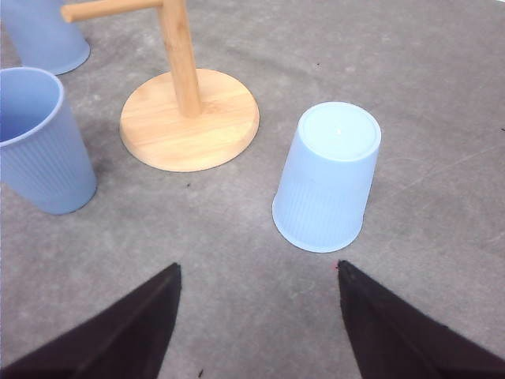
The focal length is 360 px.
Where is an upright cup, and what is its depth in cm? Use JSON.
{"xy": [35, 142], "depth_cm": 24.8}
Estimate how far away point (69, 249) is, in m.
0.308
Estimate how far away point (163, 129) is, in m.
0.370
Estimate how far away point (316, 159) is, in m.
0.239
